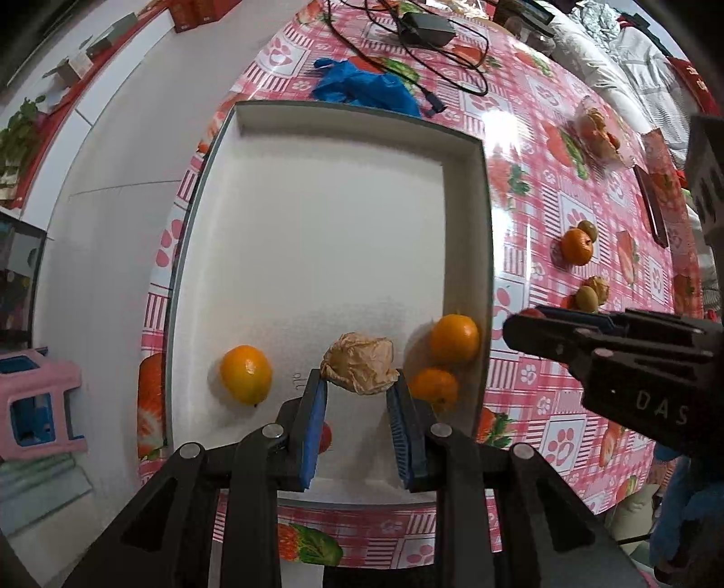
Input: What distance separates the papery husked fruit at (x=358, y=362) from the camera?
Output: 10.6 cm
Input: Which one is closer up, the point at (x=359, y=376) or the white tray at (x=466, y=217)?
Output: the point at (x=359, y=376)
Input: what is distance of the point at (x=504, y=99) to the camera
Output: 24.2 cm
Input: How far back from the lens is the point at (x=287, y=227)?
Output: 19.8 cm
